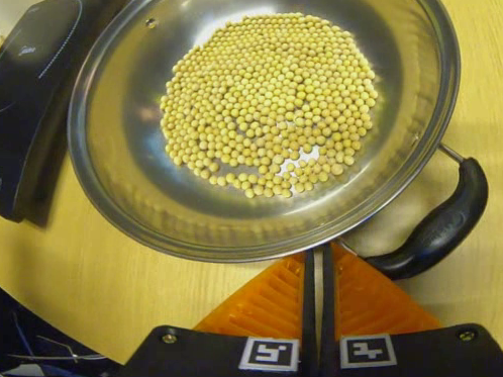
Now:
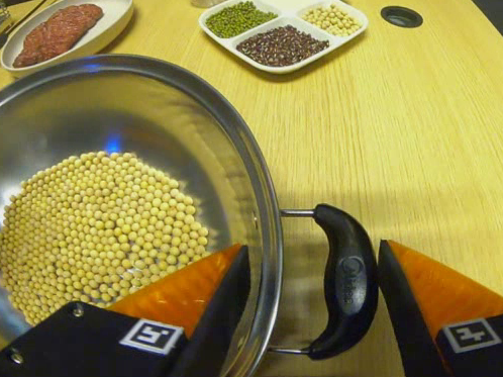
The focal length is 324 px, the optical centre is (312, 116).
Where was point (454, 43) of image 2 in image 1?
out of view
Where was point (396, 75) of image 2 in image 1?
out of view
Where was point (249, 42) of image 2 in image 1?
out of view
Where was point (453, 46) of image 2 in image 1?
out of view
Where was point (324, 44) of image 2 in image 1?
out of view
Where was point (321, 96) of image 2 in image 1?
out of view
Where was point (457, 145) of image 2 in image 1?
out of view
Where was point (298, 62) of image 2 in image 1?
out of view
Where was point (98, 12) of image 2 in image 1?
out of view
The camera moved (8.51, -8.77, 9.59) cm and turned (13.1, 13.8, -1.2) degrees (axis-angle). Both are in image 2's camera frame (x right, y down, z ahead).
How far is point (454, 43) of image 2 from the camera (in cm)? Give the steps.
Match in image 1: out of view, so can't triangulate
Depth by eye ≈ 35.3 cm
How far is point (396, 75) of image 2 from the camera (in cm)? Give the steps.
Match in image 1: out of view, so can't triangulate
Depth by eye ≈ 30.7 cm
